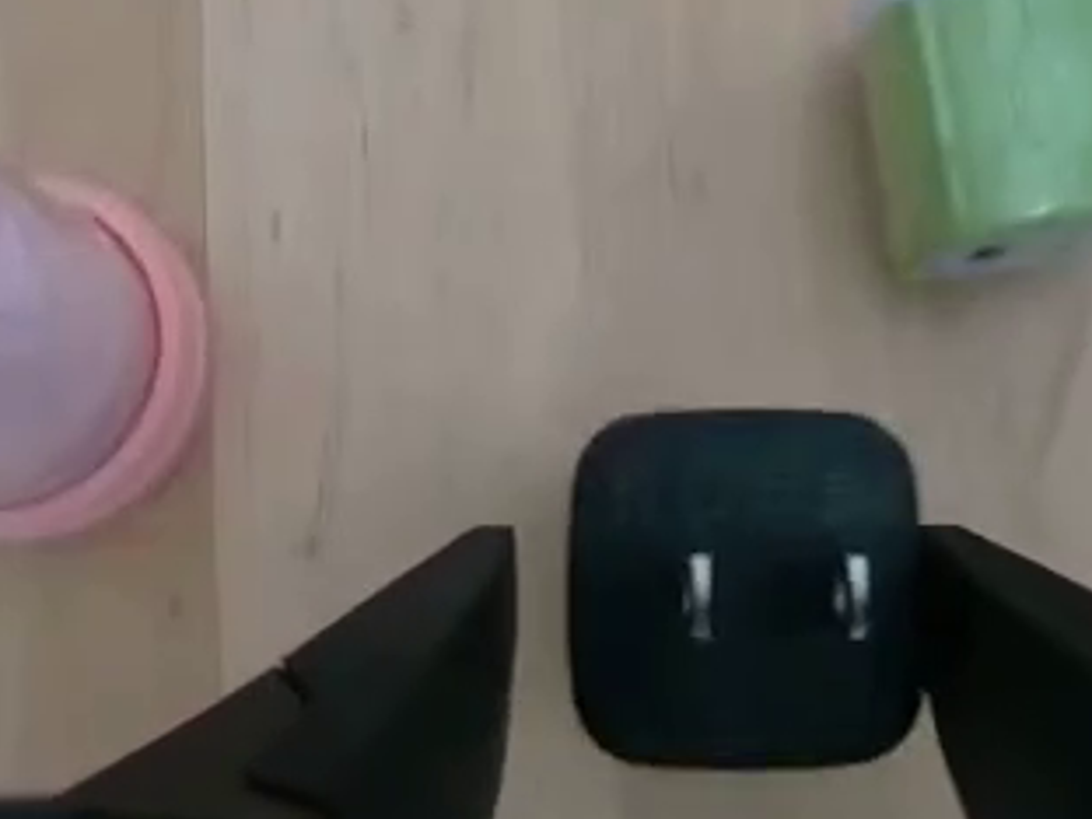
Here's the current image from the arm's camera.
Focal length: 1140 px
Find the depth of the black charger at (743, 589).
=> 9.6 centimeters.
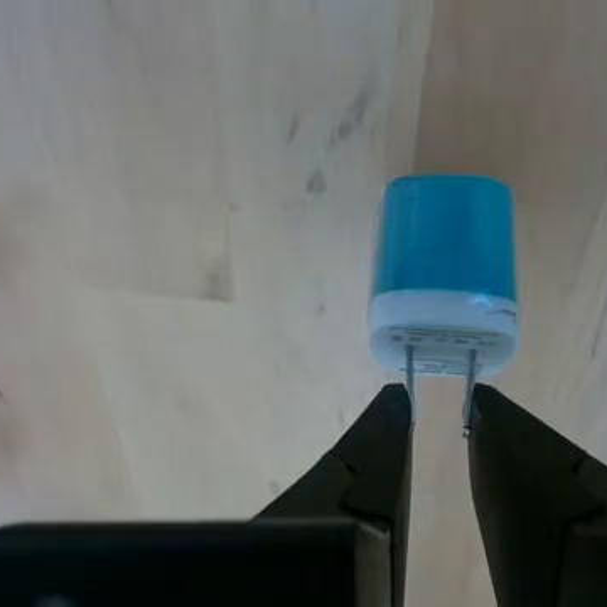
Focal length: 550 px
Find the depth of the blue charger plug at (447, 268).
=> 10.4 centimeters.
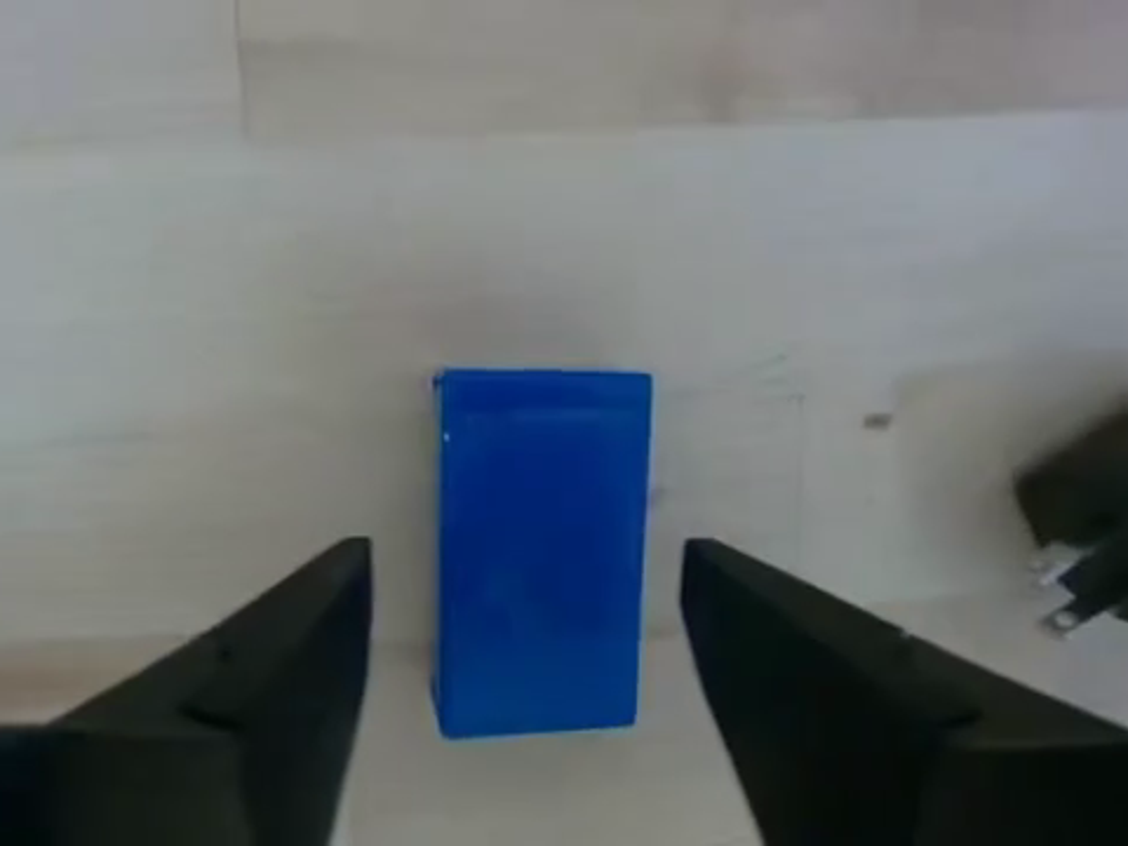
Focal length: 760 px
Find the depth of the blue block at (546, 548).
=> 11.2 centimeters.
